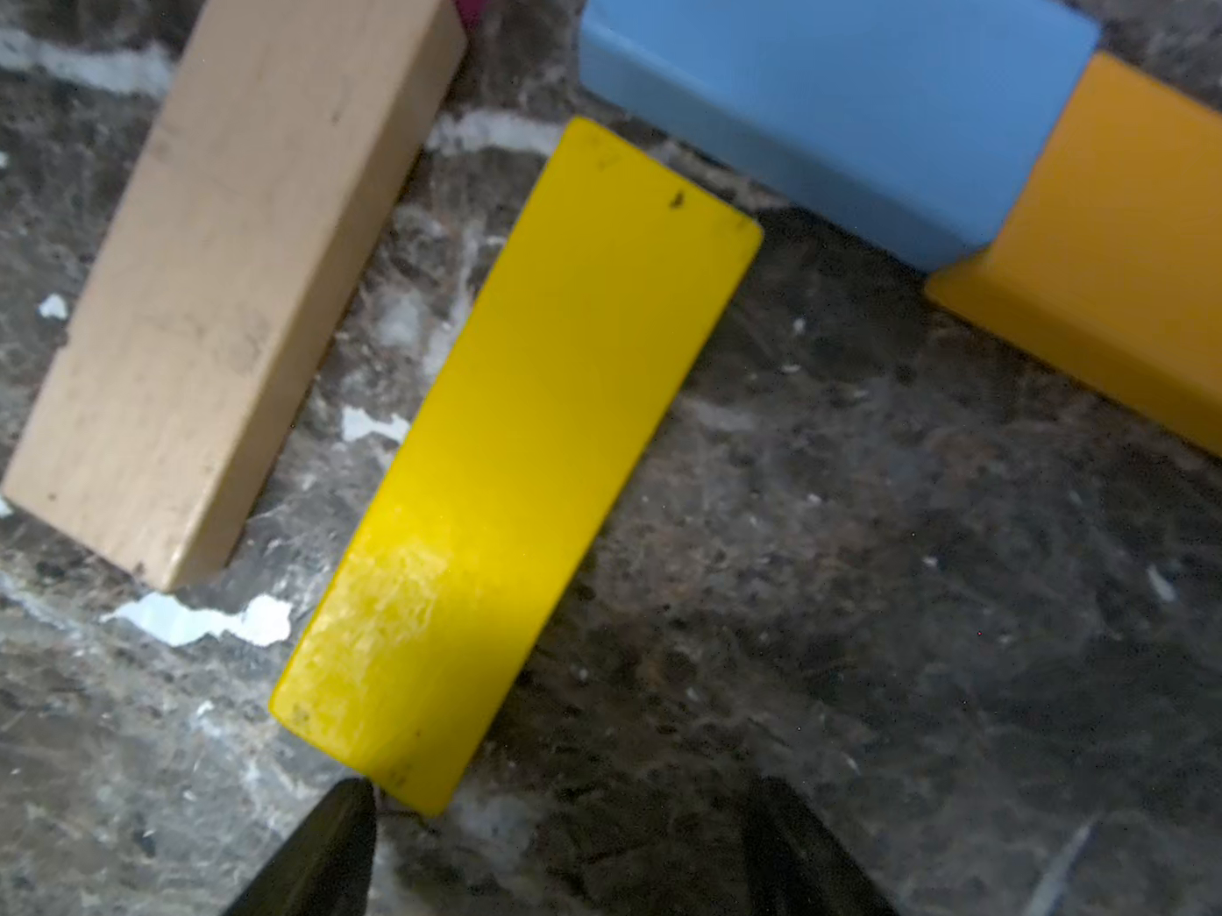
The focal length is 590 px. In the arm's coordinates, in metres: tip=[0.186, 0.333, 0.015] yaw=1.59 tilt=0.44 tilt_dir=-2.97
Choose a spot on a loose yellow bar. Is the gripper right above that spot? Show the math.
Loose yellow bar: pixel (522, 464)
Going straight down, the gripper lands at: (559, 789)
Error right in the image ≈ -0.004 m
Error up in the image ≈ 0.051 m
Image right, in the arm's axes = (cos(yaw), sin(yaw)) = (cos(1.59), sin(1.59)) = (-0.019, 1.000)
Image up, in the arm's axes = (-sin(yaw), cos(yaw)) = (-1.000, -0.019)
Move = error right × image right + error up × image up = -0.004 × (-0.019, 1.000) + 0.051 × (-1.000, -0.019) = (-0.051, -0.005) m
Goal = tip + move = (0.186, 0.333) + (-0.051, -0.005) = (0.135, 0.328) m
Length of the move = √((-0.051)² + (-0.005)²) = 0.051 m
Lined up (within 0.02 m)? 0.051 ≥ 0.02, so no
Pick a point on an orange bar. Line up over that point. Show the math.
Orange bar: pixel (1197, 290)
Going straight down, the gripper lands at: (559, 789)
Error right in the image ≈ 0.081 m
Error up in the image ≈ 0.072 m
Image right, in the arm's axes = (cos(yaw), sin(yaw)) = (cos(1.59), sin(1.59)) = (-0.019, 1.000)
Image up, in the arm's axes = (-sin(yaw), cos(yaw)) = (-1.000, -0.019)
Move = error right × image right + error up × image up = 0.081 × (-0.019, 1.000) + 0.072 × (-1.000, -0.019) = (-0.074, 0.080) m
Goal = tip + move = (0.186, 0.333) + (-0.074, 0.080) = (0.112, 0.413) m
Length of the move = √((-0.074)² + 0.080²) = 0.109 m
Lined up before the move (within 0.02 m)? 0.109 ≥ 0.02, so no
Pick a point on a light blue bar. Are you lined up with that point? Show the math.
Light blue bar: pixel (841, 81)
Going straight down, the gripper lands at: (559, 789)
Error right in the image ≈ 0.037 m
Error up in the image ≈ 0.097 m
Image right, in the arm's axes = (cos(yaw), sin(yaw)) = (cos(1.59), sin(1.59)) = (-0.019, 1.000)
Image up, in the arm's axes = (-sin(yaw), cos(yaw)) = (-1.000, -0.019)
Move = error right × image right + error up × image up = 0.037 × (-0.019, 1.000) + 0.097 × (-1.000, -0.019) = (-0.098, 0.035) m
Goal = tip + move = (0.186, 0.333) + (-0.098, 0.035) = (0.088, 0.368) m
Length of the move = √((-0.098)² + 0.035²) = 0.104 m
Lined up (within 0.02 m)? 0.104 ≥ 0.02, so no
